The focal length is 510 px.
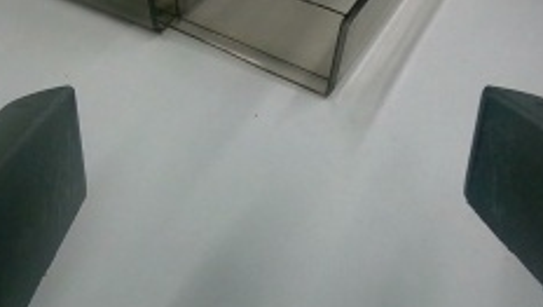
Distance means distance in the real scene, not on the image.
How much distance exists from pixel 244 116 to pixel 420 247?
0.07 m

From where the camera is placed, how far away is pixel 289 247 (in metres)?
0.13

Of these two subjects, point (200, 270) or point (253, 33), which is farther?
point (253, 33)

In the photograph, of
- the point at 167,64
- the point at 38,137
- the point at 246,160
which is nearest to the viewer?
the point at 38,137

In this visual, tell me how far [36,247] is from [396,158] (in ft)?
0.35

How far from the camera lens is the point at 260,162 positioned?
0.15 metres

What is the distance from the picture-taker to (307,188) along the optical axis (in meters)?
0.14

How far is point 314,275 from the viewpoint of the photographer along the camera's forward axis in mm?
127

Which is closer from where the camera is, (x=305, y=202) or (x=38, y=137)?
(x=38, y=137)

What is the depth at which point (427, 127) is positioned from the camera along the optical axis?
16.0 cm

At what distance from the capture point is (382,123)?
161 mm

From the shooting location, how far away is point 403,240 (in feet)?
0.44

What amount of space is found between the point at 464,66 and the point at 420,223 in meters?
0.07

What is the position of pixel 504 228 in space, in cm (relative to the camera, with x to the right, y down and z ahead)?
(3.7, 1.2, 8.3)

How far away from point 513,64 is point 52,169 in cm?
16.0

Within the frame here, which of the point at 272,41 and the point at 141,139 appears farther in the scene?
the point at 272,41

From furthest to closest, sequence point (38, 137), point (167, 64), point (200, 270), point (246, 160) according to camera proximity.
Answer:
point (167, 64)
point (246, 160)
point (200, 270)
point (38, 137)

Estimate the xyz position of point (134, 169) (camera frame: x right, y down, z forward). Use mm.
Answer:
(-40, 5, 146)

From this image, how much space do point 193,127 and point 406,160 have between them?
65 mm

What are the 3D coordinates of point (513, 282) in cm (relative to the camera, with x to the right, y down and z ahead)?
(5.9, 3.1, 12.9)

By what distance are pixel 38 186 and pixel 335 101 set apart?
0.11 m

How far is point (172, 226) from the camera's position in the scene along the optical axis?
13.5 centimetres

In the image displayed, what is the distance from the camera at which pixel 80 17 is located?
193 millimetres
